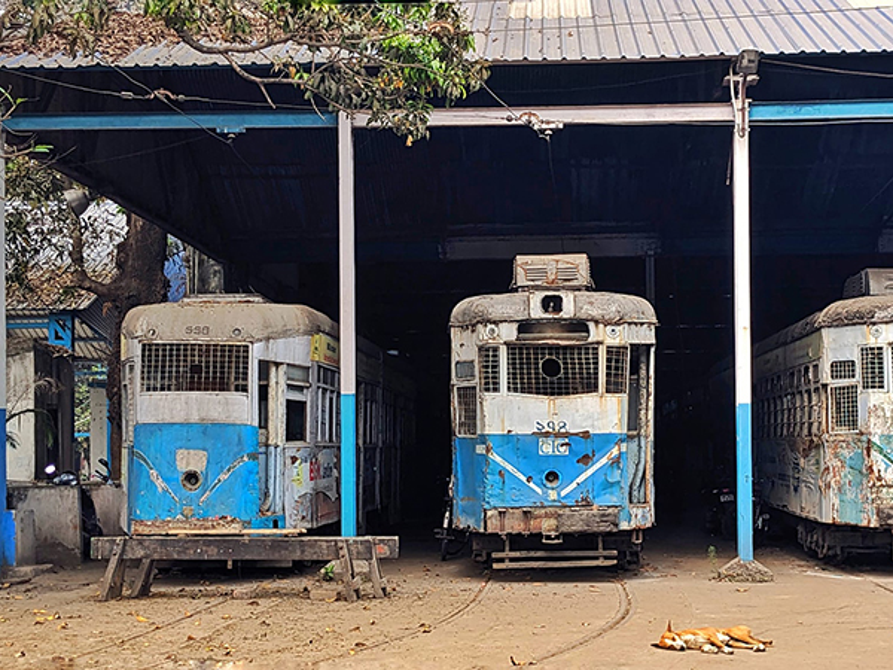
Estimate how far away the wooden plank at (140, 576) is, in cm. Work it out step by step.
Edge pixels: (145, 558), (136, 598)
Actual span ≈ 39.9 cm
Span in pixels = sqrt((145 - 136)^2 + (598 - 558)^2) = 41 px
Focal length ≈ 1150 px
Depth = focal length * actual span / span in pixels = 1150 * 39.9 / 41 = 1119.1 cm
